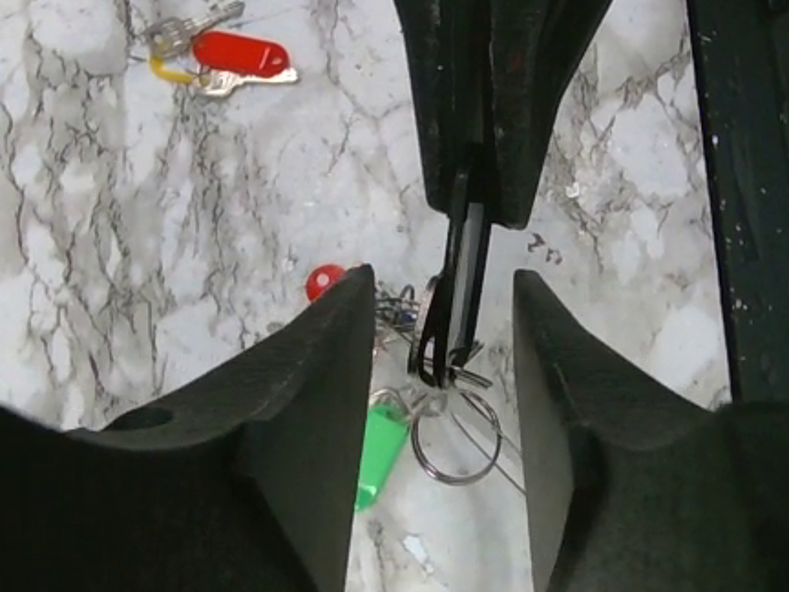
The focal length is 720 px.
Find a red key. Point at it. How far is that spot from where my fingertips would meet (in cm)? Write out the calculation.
Where the fingertips would meet: pixel (442, 288), depth ≈ 14.9 cm
Red key: pixel (232, 52), depth ≈ 37.0 cm
Ahead = object depth − fingertip depth = 37.0 − 14.9 = 22.1 cm
Right of the fingertips ≈ -11.9 cm
Down from the fingertips ≈ -9.4 cm
Distance = √(ahead² + right² + down²) = √(22.1² + (-11.9)² + (-9.4)²) = 26.8 cm
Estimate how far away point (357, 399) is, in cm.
12.1
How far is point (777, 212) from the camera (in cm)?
37.4
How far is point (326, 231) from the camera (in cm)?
35.3
